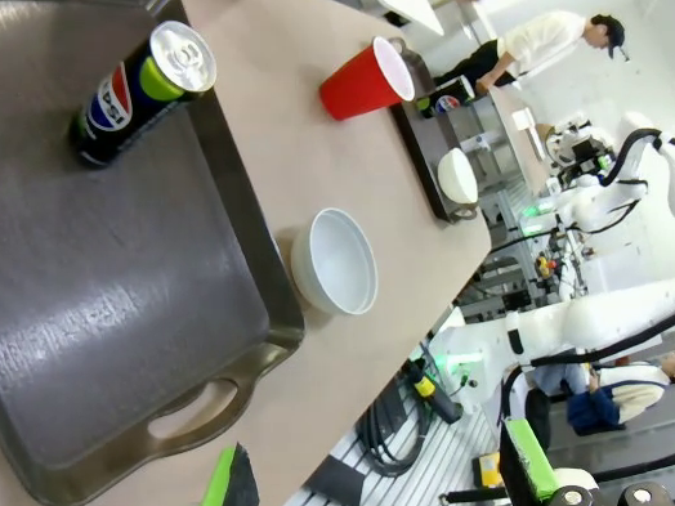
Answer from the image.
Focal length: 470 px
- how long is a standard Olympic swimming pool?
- An Olympic swimming pool is 50 meters long.
- Depth difference? the spot at pixel 666,413 vs. the can at pixel 141,84. Tell me briefly.
- Just about 2843 mm.
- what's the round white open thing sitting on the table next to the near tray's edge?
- It's a white bowl.
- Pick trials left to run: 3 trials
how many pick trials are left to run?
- 3 trials
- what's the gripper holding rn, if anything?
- Nothing, it's empty
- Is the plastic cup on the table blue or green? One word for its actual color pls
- Red
